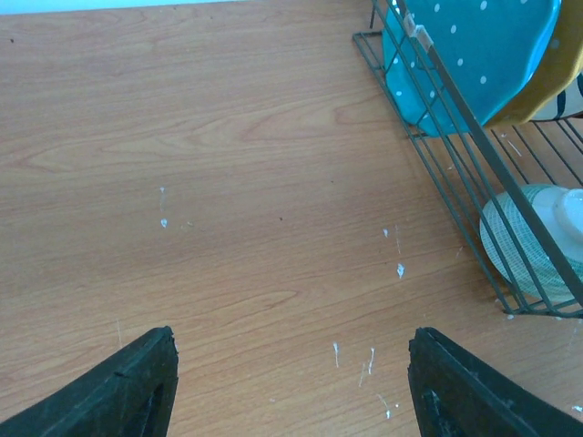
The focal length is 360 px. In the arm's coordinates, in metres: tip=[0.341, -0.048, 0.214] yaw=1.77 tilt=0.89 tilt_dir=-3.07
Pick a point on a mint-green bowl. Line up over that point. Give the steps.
Mint-green bowl: at (524, 241)
Where the gripper would land: (255, 376)
Gap right in the picture ≈ 0.215 m
Gap up in the picture ≈ 0.101 m
Picture right, in the arm's axes = (cos(yaw), sin(yaw)) = (cos(1.77), sin(1.77)) = (-0.198, 0.980)
Picture up, in the arm's axes = (-sin(yaw), cos(yaw)) = (-0.980, -0.198)
Move = gap right × picture right + gap up × picture up = 0.215 × (-0.198, 0.980) + 0.101 × (-0.980, -0.198) = (-0.142, 0.191) m
Target = tip + move = (0.341, -0.048) + (-0.142, 0.191) = (0.199, 0.143) m
Length of the move = √((-0.142)² + 0.191²) = 0.238 m
Lined up before the move (within 0.02 m)? 0.238 ≥ 0.02, so no
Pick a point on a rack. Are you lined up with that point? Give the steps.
Rack: at (455, 123)
Where the gripper would land: (255, 376)
Gap right in the picture ≈ 0.162 m
Gap up in the picture ≈ 0.199 m
Picture right, in the arm's axes = (cos(yaw), sin(yaw)) = (cos(1.77), sin(1.77)) = (-0.198, 0.980)
Picture up, in the arm's axes = (-sin(yaw), cos(yaw)) = (-0.980, -0.198)
Move = gap right × picture right + gap up × picture up = 0.162 × (-0.198, 0.980) + 0.199 × (-0.980, -0.198) = (-0.227, 0.119) m
Target = tip + move = (0.341, -0.048) + (-0.227, 0.119) = (0.114, 0.071) m
Length of the move = √((-0.227)² + 0.119²) = 0.256 m
Lined up (within 0.02 m)? 0.256 ≥ 0.02, so no
